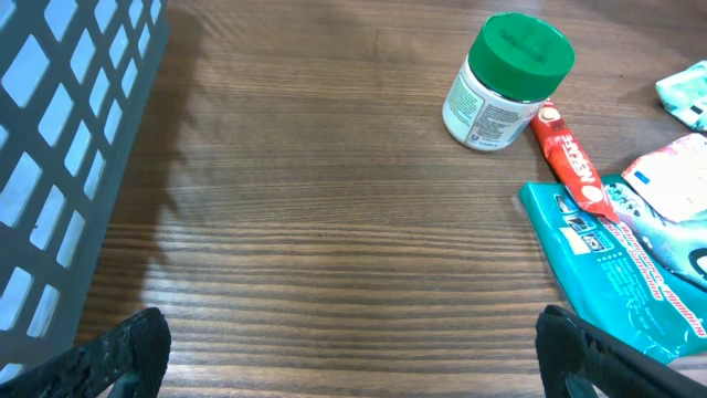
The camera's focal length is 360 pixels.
<question>Please estimate how far the red sachet at (563, 150) lies ahead of the gripper tips along its pointing axis.</question>
<answer>208 millimetres.</answer>
<question>Which way must you shift to be aligned with the red sachet at (563, 150): left or right?</question>
<answer>Right.</answer>
<question>How far should the end effector advance along its axis to be level with the small packet at (666, 176)?</question>
<answer>180 millimetres.</answer>
<question>On which side, left or right, of the fingers is the small packet at (666, 176)?</question>
<answer>Right.</answer>
